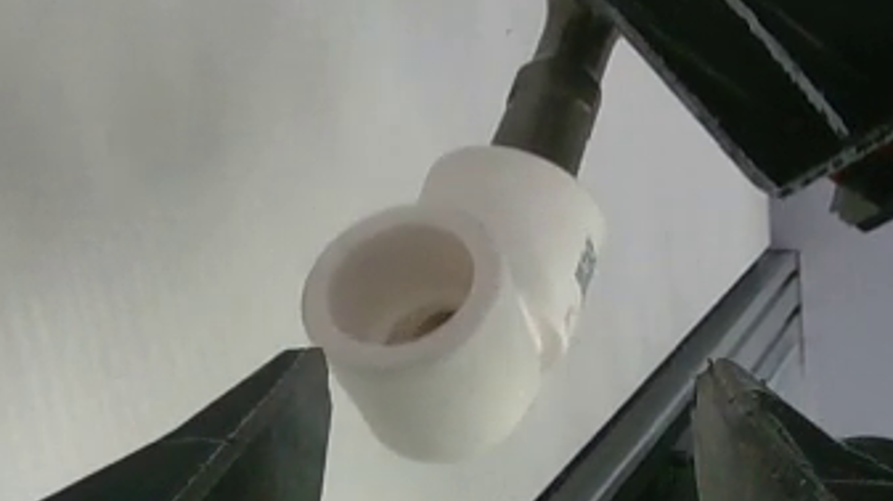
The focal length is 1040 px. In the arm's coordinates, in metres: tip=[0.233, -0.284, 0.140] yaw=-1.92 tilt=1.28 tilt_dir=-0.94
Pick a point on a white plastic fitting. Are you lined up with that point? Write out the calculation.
White plastic fitting: pixel (441, 306)
Going straight down, the gripper lands at: (387, 381)
Gap right in the image ~ 0.020 m
Gap up in the image ~ 0.012 m
Image right, in the arm's axes = (cos(yaw), sin(yaw)) = (cos(-1.92), sin(-1.92)) = (-0.342, -0.940)
Image up, in the arm's axes = (-sin(yaw), cos(yaw)) = (0.940, -0.342)
Move = gap right * image right + gap up * image up = 0.020 * (-0.342, -0.940) + 0.012 * (0.940, -0.342) = (0.004, -0.023) m
Goal = tip + move = (0.233, -0.284) + (0.004, -0.023) = (0.237, -0.307) m
Distance to move = sqrt(0.004**2 + (-0.023)**2) = 0.023 m
Lined up (within 0.02 m)? 0.023 >= 0.02, so no
